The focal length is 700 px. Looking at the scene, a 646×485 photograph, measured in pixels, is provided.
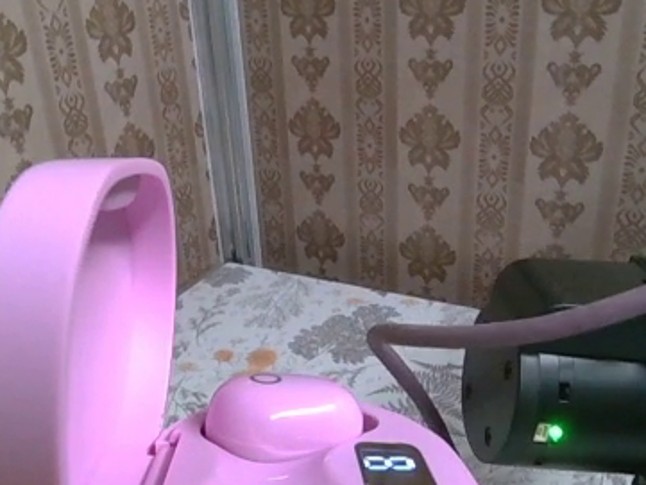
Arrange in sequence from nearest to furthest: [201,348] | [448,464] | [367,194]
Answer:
[448,464] < [201,348] < [367,194]

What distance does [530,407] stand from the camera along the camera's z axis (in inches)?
8.55

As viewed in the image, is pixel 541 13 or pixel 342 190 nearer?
pixel 541 13

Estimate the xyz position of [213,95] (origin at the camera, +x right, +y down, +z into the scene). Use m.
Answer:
(-0.132, -0.175, 0.847)

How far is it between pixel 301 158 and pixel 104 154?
0.24 m

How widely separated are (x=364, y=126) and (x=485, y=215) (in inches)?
6.60

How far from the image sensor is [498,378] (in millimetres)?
235

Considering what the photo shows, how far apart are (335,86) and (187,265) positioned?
28.2 centimetres

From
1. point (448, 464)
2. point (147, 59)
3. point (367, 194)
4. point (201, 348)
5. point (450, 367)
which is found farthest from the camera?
point (367, 194)

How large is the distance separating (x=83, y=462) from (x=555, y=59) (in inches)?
26.74

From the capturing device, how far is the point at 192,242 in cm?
87.1

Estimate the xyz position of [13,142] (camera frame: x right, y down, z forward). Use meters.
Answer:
(-0.279, -0.090, 0.623)

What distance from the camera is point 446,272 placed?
81.3 cm

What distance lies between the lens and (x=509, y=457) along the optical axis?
0.23 m

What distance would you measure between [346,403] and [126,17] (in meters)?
0.71

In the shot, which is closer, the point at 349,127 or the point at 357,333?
the point at 357,333

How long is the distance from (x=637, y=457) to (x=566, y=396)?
0.114 ft

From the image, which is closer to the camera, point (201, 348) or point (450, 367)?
point (450, 367)

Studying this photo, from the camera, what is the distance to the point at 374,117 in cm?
78.6

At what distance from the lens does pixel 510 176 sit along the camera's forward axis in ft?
2.41

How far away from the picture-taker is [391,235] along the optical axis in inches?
32.69

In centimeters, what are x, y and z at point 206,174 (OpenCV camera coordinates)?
(-14.6, -8.4, 87.9)

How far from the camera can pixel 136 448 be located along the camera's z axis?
84 millimetres
